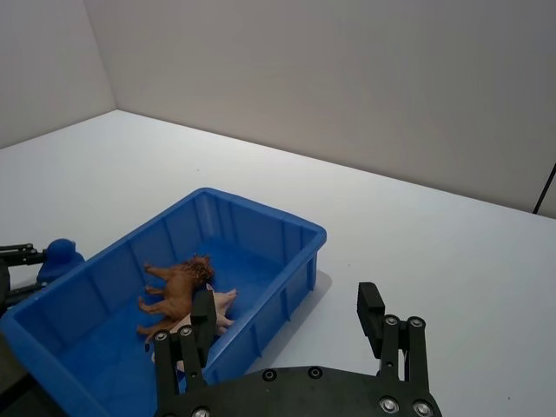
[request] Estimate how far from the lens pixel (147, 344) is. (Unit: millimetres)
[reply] 324 millimetres
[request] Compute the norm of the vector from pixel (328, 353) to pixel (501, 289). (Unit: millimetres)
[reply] 202 millimetres
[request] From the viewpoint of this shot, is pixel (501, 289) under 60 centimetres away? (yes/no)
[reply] yes
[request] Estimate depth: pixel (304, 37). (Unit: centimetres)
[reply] 52.6 centimetres
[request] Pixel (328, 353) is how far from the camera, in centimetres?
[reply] 31.3 centimetres
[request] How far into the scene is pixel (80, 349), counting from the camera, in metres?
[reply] 0.324 metres
